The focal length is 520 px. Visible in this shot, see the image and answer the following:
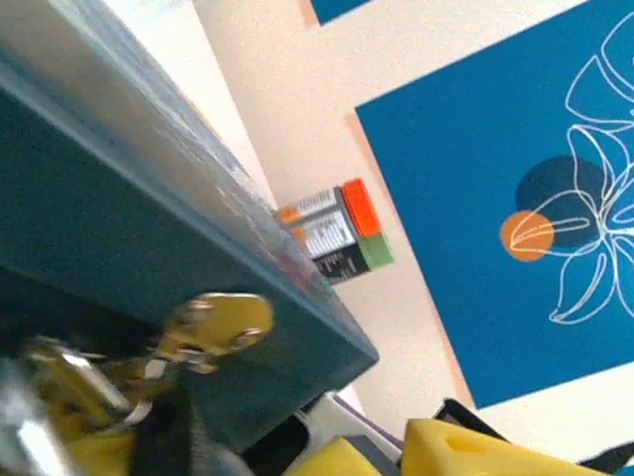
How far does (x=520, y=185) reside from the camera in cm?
64.5

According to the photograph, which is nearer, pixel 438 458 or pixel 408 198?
pixel 438 458

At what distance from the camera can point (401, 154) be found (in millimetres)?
657

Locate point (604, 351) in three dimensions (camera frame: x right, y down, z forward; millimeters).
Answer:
(352, 139, 649)

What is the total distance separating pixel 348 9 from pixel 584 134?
0.32 metres

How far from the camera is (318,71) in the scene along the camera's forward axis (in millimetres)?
659

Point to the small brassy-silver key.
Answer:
[218, 326]

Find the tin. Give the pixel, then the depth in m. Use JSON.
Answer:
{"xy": [336, 233], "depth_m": 0.450}

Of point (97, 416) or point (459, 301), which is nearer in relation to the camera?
point (97, 416)

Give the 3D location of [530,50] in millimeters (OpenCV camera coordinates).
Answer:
(251, -222, 631)

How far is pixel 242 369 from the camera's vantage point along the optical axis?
10.6cm

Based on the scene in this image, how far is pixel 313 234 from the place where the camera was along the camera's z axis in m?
0.45

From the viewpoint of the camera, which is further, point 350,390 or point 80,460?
point 350,390

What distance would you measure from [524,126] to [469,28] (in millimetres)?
135

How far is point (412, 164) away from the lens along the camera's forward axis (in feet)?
2.15

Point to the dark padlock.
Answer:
(186,466)

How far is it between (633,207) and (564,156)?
10.0 centimetres

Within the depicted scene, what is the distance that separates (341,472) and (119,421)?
50 millimetres

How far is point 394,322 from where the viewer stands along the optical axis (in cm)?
67.3

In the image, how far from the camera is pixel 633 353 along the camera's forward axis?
646 millimetres
